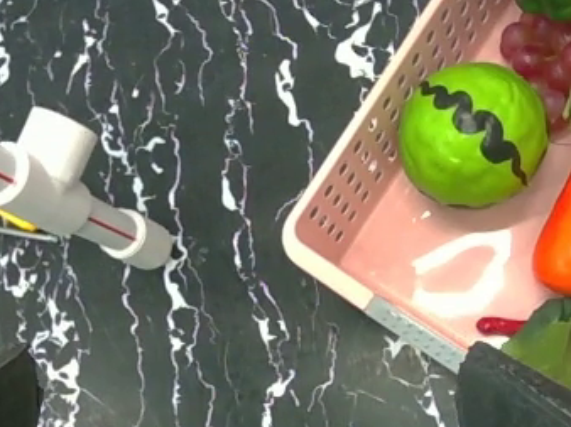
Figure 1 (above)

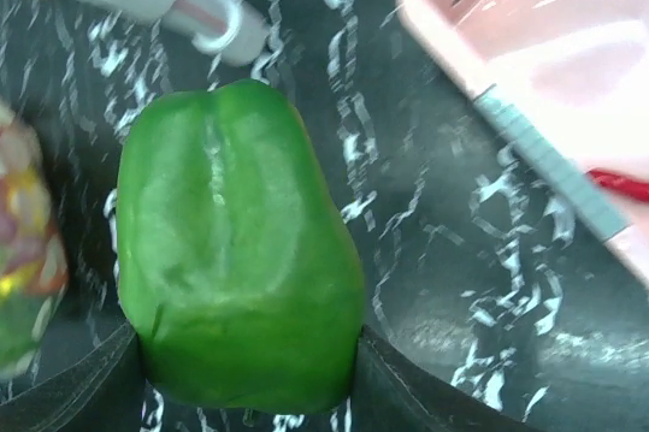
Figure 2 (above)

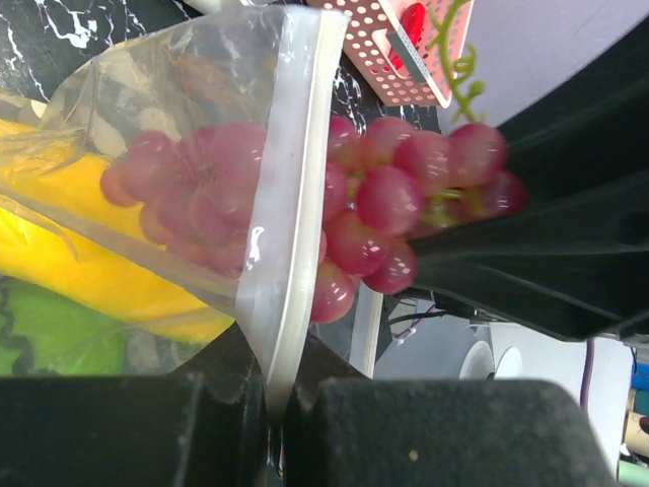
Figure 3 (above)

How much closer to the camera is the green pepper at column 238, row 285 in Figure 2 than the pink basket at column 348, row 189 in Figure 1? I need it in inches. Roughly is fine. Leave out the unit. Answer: 12
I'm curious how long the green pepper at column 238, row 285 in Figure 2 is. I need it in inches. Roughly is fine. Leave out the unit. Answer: 3
